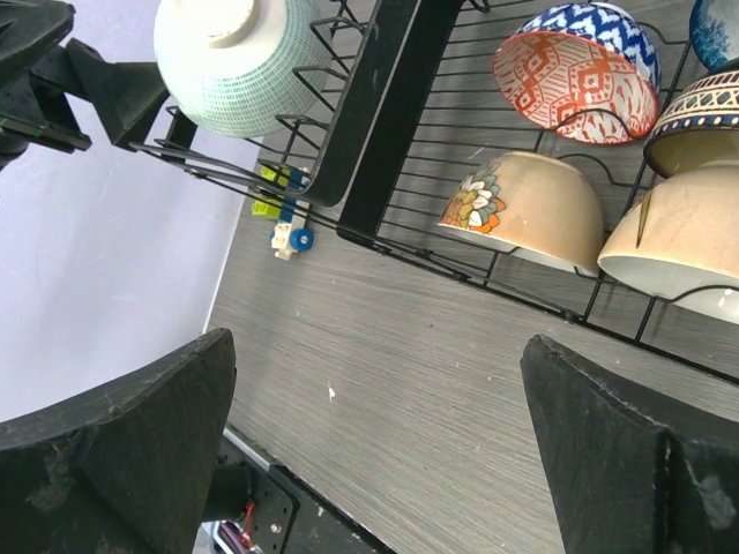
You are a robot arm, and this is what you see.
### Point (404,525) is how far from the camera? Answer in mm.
435mm

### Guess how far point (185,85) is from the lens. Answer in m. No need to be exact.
0.29m

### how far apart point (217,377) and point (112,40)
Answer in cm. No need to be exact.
75cm

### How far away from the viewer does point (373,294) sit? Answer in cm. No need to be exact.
53cm

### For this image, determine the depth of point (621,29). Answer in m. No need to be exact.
0.29m

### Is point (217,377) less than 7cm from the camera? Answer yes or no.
No

